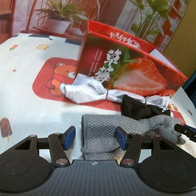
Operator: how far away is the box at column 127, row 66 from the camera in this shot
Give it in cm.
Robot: I'd estimate 22.8 centimetres.
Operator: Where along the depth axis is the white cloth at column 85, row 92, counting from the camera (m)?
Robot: 0.213 metres from the camera.
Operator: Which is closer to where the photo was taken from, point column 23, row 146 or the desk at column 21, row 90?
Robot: The closer one is point column 23, row 146.
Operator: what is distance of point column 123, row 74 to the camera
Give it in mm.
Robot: Roughly 242 millimetres.
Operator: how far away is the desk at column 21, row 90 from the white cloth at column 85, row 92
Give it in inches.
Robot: Close to 5.3 inches.
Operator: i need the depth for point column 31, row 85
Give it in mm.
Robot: It's 213 millimetres away.
